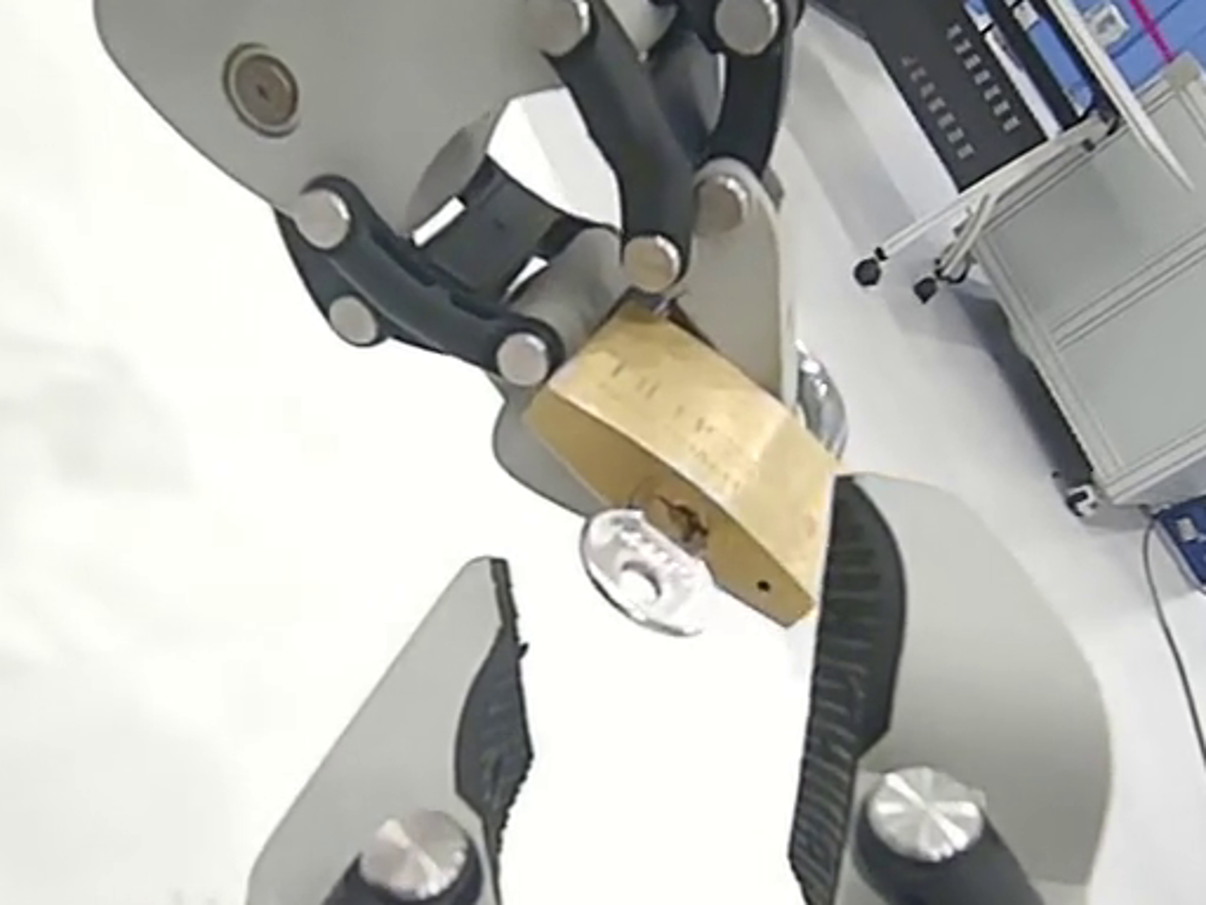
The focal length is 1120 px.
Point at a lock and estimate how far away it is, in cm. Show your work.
Location: (698, 451)
Opposite edges: (657, 527), (757, 384)
Apparent span = √((757 - 657)² + (527 - 384)²) = 174 px
True span ≈ 2.5 cm
Depth = focal length × true span / apparent span = 1120 × 2.5 / 174 = 16.1 cm
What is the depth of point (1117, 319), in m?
2.84
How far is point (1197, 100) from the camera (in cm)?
268.2
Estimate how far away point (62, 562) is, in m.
0.30
